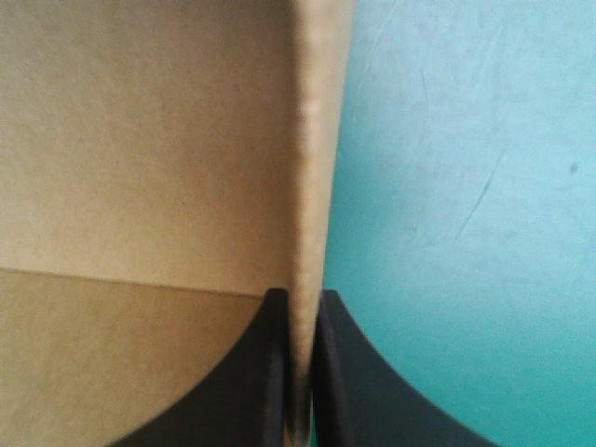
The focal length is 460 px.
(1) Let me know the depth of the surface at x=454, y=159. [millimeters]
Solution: 205 mm
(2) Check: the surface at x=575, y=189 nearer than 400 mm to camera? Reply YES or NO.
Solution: YES
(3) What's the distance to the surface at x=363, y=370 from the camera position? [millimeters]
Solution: 82 mm
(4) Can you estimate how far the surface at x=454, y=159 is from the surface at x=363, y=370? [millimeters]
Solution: 145 mm
